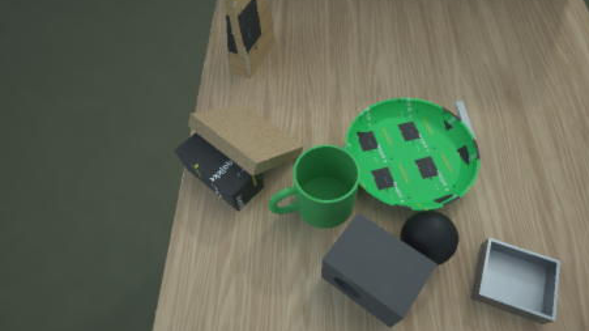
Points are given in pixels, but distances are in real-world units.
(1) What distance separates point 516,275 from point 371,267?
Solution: approximately 20.0cm
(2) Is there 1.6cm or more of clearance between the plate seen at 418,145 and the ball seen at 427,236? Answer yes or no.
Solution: no
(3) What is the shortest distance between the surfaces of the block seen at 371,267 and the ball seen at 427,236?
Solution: approximately 0.6cm
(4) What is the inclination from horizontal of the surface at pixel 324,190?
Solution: approximately 0 degrees
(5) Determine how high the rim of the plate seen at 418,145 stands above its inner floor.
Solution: approximately 1.9cm
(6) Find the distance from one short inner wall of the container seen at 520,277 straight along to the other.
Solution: approximately 7.6cm
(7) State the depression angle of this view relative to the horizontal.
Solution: approximately 58 degrees
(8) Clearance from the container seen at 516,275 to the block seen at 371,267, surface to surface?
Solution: approximately 6.2cm
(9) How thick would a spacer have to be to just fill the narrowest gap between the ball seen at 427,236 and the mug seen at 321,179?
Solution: approximately 6.6cm
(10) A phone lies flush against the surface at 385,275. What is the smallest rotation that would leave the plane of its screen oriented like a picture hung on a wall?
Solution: approximately 90 degrees
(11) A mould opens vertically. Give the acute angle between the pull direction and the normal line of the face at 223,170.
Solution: approximately 0 degrees
